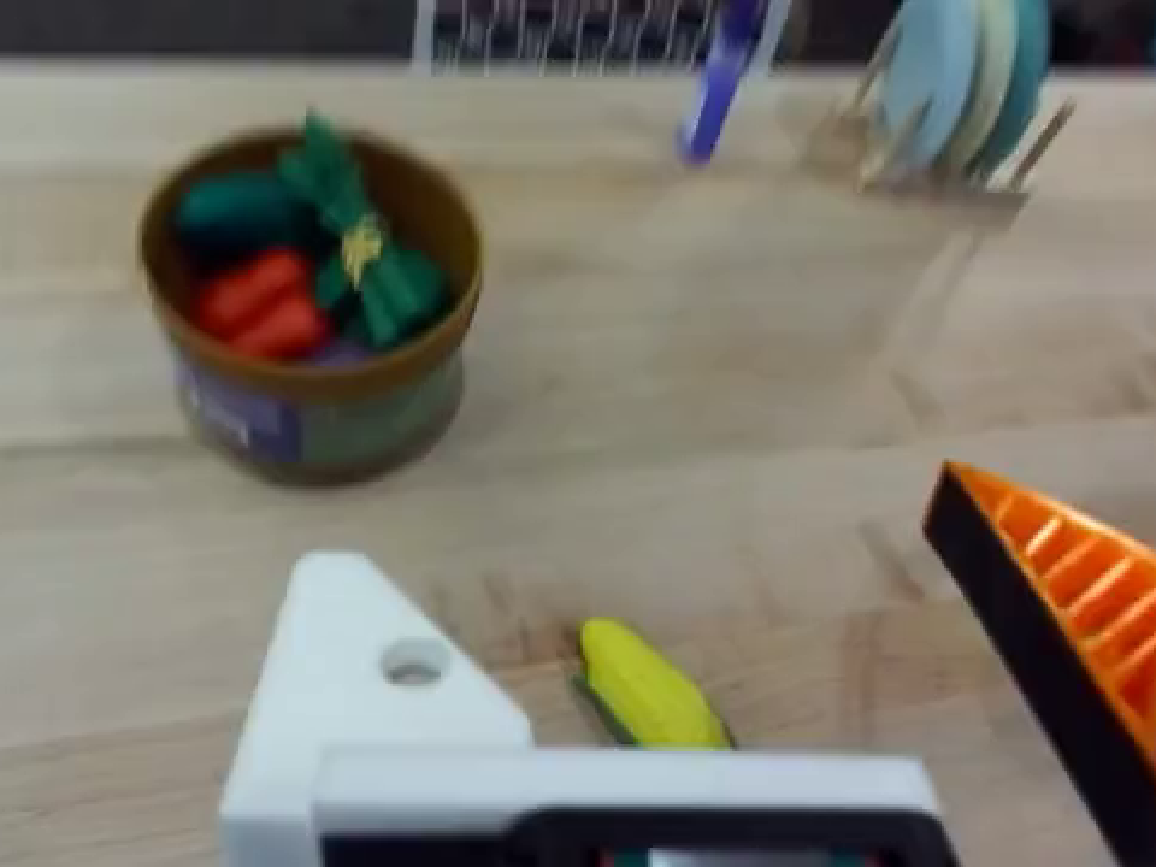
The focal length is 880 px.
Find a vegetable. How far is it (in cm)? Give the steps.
Location: (646, 687)
Opposite edges: (611, 729), (676, 665)
Apparent size = √((676 - 611)² + (729 - 665)²) = 91 px
Real size ≈ 3.8 cm
Depth = focal length × real size / apparent size = 880 × 3.8 / 91 = 36.7 cm
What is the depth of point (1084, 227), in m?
0.61
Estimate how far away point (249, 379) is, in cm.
34.8
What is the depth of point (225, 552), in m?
0.39
